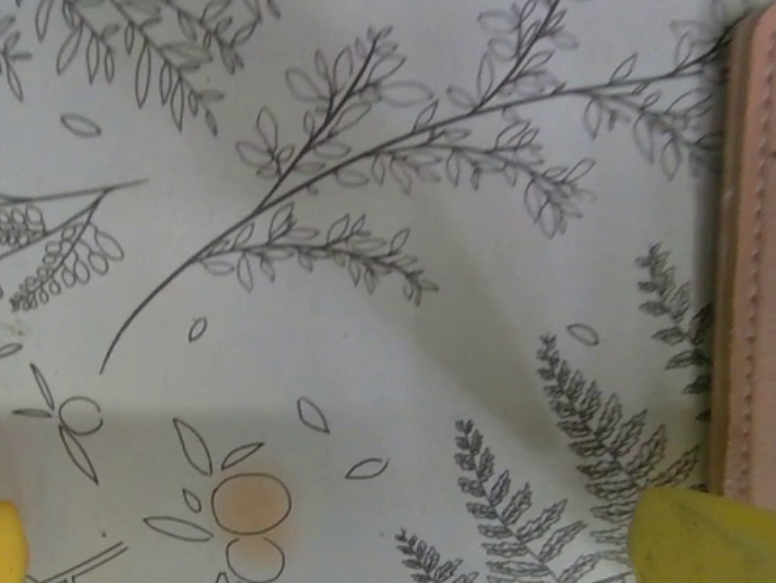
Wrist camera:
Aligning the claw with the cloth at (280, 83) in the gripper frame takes 0.7 cm left and 6.2 cm up.
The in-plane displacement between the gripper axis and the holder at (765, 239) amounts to 6.4 cm right and 4.2 cm up.
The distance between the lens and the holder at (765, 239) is 8.7 cm.
